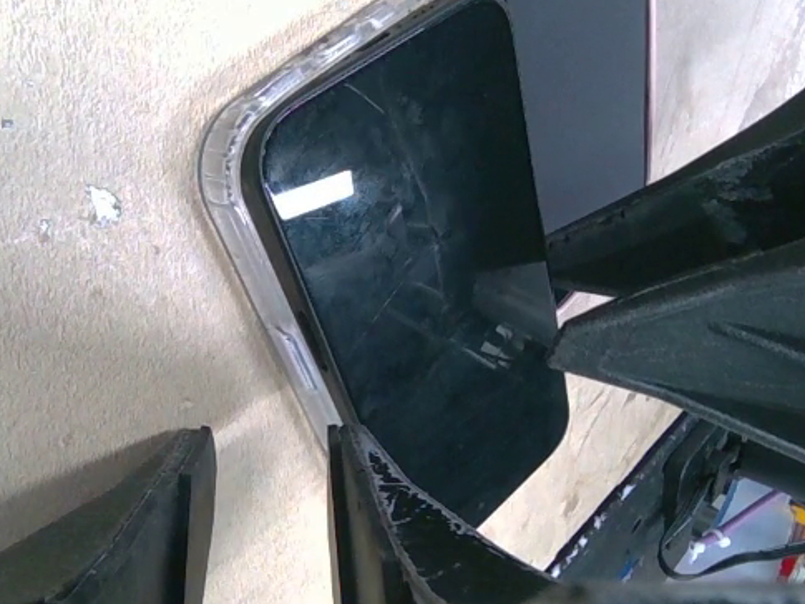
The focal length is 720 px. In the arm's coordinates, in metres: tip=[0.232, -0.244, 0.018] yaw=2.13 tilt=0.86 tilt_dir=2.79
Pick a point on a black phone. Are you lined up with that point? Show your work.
Black phone: at (389, 193)
Spot straight below the gripper: (233, 418)
Offset right in the image ≈ 0.029 m
Offset up in the image ≈ 0.048 m
Image right, in the arm's axes = (cos(yaw), sin(yaw)) = (cos(2.13), sin(2.13)) = (-0.531, 0.848)
Image up, in the arm's axes = (-sin(yaw), cos(yaw)) = (-0.848, -0.531)
Move = offset right × image right + offset up × image up = 0.029 × (-0.531, 0.848) + 0.048 × (-0.848, -0.531) = (-0.056, -0.001) m
Target = tip + move = (0.232, -0.244) + (-0.056, -0.001) = (0.176, -0.245) m
Length of the move = √((-0.056)² + (-0.001)²) = 0.056 m
Lined up (within 0.02 m)? 0.056 ≥ 0.02, so no
